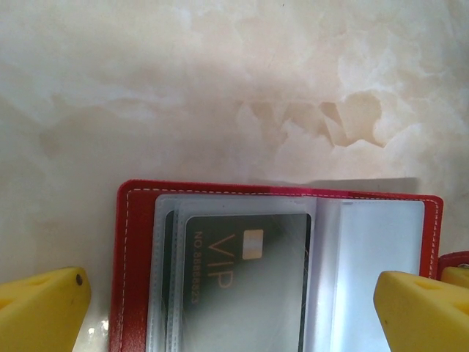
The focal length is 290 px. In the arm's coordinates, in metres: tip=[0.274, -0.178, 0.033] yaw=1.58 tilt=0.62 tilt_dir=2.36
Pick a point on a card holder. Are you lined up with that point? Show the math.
Card holder: pixel (135, 264)
Where the gripper would land if lowered vertically: (220, 274)
Error right in the picture ≈ -0.028 m
Error up in the picture ≈ 0.005 m
Picture right, in the arm's axes = (cos(yaw), sin(yaw)) = (cos(1.58), sin(1.58)) = (-0.009, 1.000)
Picture up, in the arm's axes = (-sin(yaw), cos(yaw)) = (-1.000, -0.009)
Move = error right × picture right + error up × picture up = -0.028 × (-0.009, 1.000) + 0.005 × (-1.000, -0.009) = (-0.005, -0.028) m
Target = tip + move = (0.274, -0.178) + (-0.005, -0.028) = (0.269, -0.206) m
Length of the move = √((-0.005)² + (-0.028)²) = 0.028 m
Lined up (within 0.02 m)? 0.028 ≥ 0.02, so no
